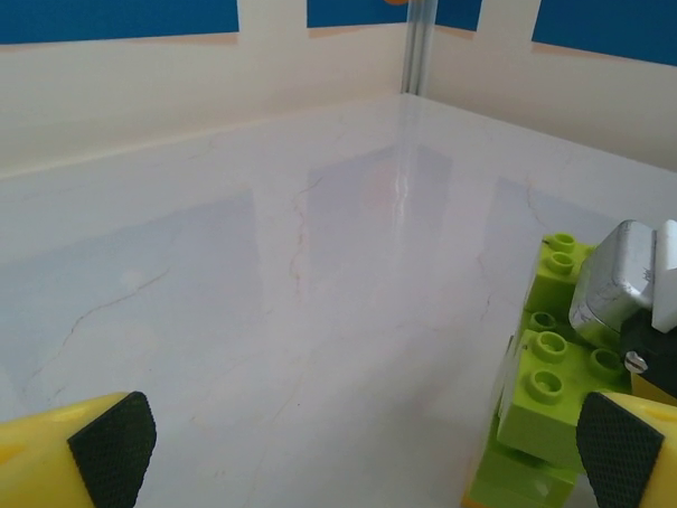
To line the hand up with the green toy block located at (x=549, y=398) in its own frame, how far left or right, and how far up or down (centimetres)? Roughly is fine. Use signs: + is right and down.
(+6, +3)
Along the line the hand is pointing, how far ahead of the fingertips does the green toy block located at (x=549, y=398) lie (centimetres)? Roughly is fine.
3
